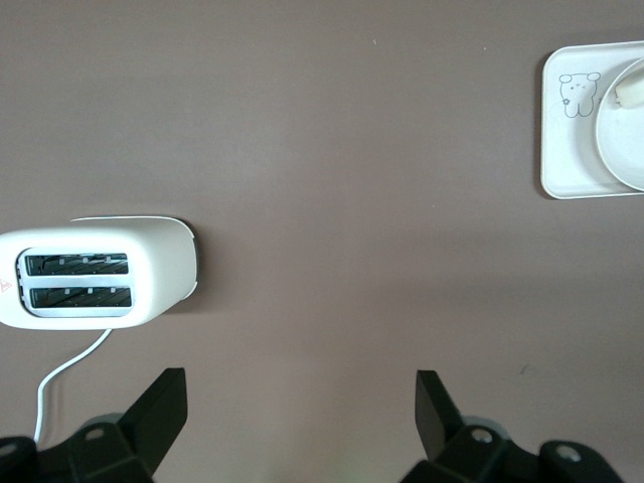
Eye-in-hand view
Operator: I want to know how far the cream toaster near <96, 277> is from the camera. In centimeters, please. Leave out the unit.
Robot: 50.4
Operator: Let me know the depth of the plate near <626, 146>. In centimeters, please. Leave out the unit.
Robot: 58.7
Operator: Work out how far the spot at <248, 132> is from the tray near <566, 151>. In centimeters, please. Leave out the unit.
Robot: 48.7
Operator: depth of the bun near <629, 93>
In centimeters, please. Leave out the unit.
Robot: 57.1
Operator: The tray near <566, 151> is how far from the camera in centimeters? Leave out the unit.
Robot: 59.0
